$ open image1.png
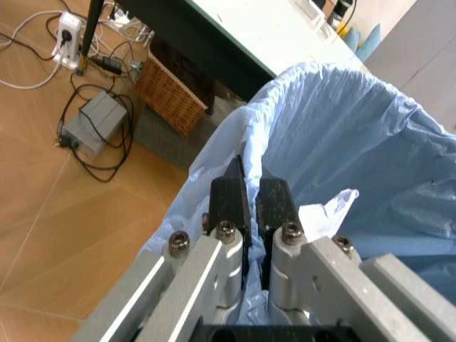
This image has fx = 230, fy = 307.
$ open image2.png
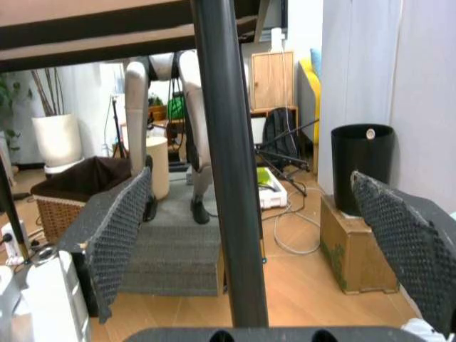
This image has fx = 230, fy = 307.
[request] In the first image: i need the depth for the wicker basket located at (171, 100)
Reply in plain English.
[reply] Measured from the camera, the wicker basket located at (171, 100) is 1023 mm away.
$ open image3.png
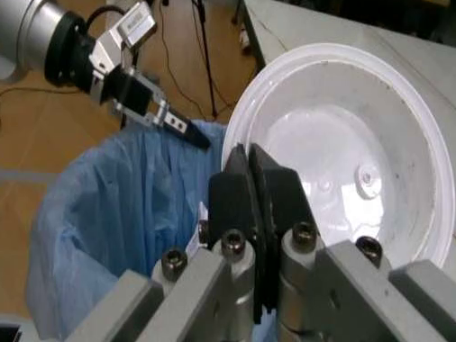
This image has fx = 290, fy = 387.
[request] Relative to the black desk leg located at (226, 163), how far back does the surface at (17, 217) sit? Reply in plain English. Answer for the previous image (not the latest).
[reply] From the camera, the surface at (17, 217) is more distant than the black desk leg located at (226, 163) by 885 mm.
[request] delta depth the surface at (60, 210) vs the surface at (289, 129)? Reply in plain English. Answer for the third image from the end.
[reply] The depth offset of the surface at (60, 210) relative to the surface at (289, 129) is 585 mm.
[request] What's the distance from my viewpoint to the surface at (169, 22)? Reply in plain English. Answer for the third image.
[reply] The surface at (169, 22) sits 2496 mm from the camera.
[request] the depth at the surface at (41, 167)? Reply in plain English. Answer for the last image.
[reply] The camera is separated from the surface at (41, 167) by 1287 mm.
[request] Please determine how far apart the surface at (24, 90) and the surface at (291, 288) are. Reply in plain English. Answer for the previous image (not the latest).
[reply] The direct distance between the surface at (24, 90) and the surface at (291, 288) works out to 3274 mm.
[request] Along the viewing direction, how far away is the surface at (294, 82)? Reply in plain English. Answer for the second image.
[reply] The surface at (294, 82) sits 2140 mm from the camera.
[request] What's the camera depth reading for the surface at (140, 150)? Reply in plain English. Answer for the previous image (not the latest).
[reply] The camera sees the surface at (140, 150) at a depth of 1020 mm.
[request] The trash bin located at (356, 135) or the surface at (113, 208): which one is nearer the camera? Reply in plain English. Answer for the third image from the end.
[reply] From the camera's viewpoint, the closer of the trash bin located at (356, 135) and the surface at (113, 208) is the trash bin located at (356, 135).
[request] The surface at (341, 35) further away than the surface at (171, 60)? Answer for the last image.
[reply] no
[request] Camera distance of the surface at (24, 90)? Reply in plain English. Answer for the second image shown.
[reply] Seen from the camera, the surface at (24, 90) lies at a depth of 2648 mm.
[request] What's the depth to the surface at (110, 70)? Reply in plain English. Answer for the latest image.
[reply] Looking through the camera, the surface at (110, 70) is about 336 mm away.
